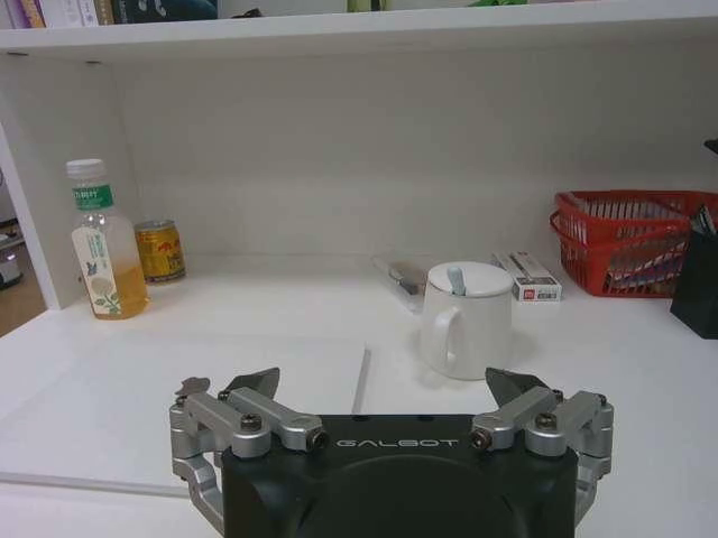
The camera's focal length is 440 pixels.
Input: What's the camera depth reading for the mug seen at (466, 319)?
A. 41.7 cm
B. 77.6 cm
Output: A
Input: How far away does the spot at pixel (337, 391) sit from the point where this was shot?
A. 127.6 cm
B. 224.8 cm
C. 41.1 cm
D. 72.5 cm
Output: C
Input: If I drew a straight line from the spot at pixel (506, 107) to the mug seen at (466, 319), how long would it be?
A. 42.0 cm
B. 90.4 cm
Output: A
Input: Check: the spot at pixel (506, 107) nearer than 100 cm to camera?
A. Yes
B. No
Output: A
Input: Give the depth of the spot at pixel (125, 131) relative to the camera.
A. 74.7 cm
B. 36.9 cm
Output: A
